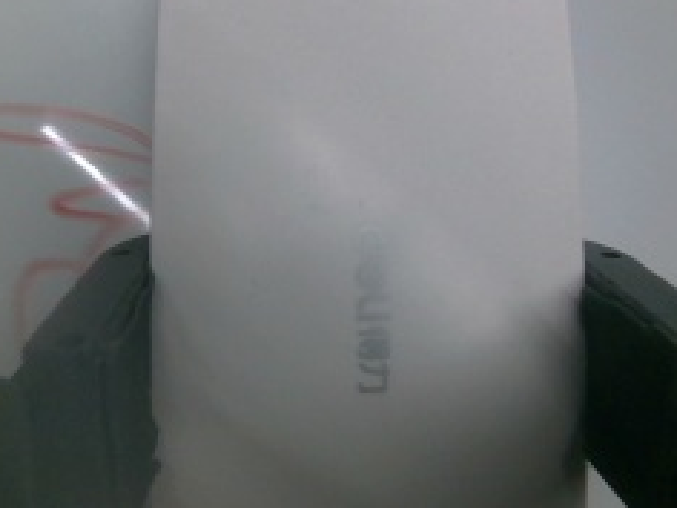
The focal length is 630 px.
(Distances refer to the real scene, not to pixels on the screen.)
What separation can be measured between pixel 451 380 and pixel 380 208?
0.02 m

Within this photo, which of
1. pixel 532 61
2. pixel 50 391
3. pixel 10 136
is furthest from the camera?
pixel 10 136

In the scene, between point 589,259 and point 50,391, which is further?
point 589,259

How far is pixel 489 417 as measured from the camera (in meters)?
0.08

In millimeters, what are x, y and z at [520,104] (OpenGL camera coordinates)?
(25, 20, -86)

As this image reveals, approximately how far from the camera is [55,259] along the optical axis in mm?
112

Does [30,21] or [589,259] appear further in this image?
[30,21]

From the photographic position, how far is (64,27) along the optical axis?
114mm

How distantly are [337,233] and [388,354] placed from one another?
0.02 metres

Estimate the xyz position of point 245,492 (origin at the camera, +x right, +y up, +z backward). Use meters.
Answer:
(-0.012, -0.031, -0.082)

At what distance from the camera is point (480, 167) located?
85mm

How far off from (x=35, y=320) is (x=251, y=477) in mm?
55

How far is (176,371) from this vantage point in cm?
8.2

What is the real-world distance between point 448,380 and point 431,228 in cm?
2.0

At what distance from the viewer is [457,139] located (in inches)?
3.32

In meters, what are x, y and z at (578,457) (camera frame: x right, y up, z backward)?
(0.032, -0.027, -0.086)

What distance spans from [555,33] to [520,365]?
0.151ft

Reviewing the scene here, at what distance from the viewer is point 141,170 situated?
0.11 meters

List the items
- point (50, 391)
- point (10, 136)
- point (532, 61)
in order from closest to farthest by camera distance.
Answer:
1. point (50, 391)
2. point (532, 61)
3. point (10, 136)

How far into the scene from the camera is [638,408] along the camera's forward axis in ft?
0.25

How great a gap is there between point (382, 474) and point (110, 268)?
0.148 feet

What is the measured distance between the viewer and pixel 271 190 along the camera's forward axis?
3.22 inches

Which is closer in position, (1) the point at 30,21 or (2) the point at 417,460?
(2) the point at 417,460
